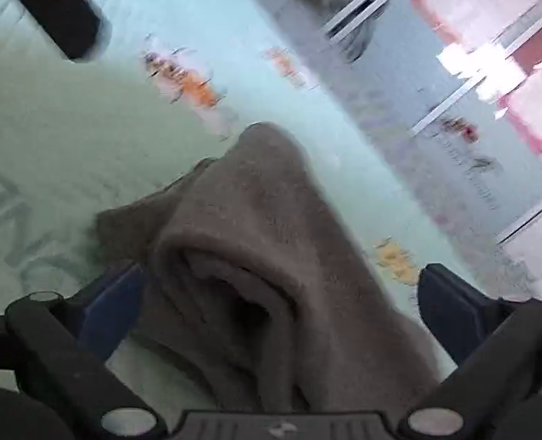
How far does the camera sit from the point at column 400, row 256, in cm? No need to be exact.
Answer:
63 cm
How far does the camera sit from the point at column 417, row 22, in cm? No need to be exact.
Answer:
234 cm
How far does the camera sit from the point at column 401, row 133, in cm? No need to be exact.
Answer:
140 cm
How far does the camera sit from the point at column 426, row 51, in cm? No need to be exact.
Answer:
236 cm
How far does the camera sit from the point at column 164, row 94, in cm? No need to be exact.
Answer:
41 cm
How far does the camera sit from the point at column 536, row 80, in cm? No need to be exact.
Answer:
219 cm
